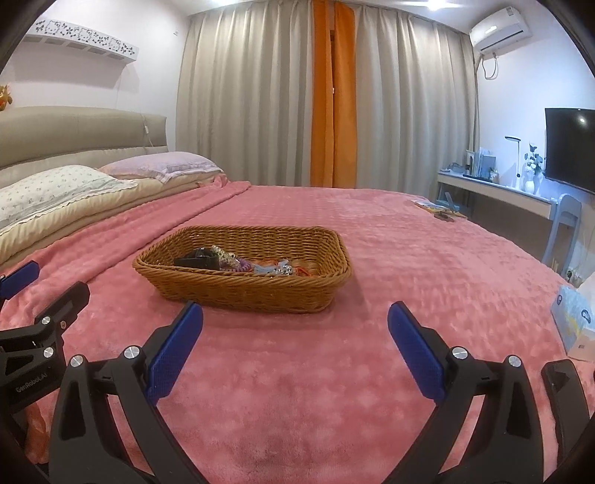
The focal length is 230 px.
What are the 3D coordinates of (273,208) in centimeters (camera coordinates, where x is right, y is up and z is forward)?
(-8.6, 12.0, 81.5)

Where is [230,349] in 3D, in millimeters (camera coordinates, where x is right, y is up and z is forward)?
(-68, -108, 207)

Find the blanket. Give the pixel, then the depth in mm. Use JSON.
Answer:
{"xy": [298, 391], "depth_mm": 163}

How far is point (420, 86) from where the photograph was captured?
5.280ft

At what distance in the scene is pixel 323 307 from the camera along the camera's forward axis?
0.886ft

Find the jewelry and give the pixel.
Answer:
(260, 265)

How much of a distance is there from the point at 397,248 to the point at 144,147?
5.550 ft

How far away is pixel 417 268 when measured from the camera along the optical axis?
1.234 feet

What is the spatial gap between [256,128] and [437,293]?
6.625 ft

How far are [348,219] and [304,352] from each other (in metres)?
0.542

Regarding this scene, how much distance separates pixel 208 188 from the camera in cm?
113.6

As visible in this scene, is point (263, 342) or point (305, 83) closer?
point (263, 342)

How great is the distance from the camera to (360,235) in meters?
0.516

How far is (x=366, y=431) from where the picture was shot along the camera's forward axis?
122 millimetres

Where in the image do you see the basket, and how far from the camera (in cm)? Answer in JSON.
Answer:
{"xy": [242, 287], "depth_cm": 24.0}

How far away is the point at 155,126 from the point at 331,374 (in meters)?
1.903

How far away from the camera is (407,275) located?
0.351 meters

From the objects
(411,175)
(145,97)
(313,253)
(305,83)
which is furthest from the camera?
(411,175)

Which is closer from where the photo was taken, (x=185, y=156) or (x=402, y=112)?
(x=185, y=156)

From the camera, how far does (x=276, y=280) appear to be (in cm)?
22.9
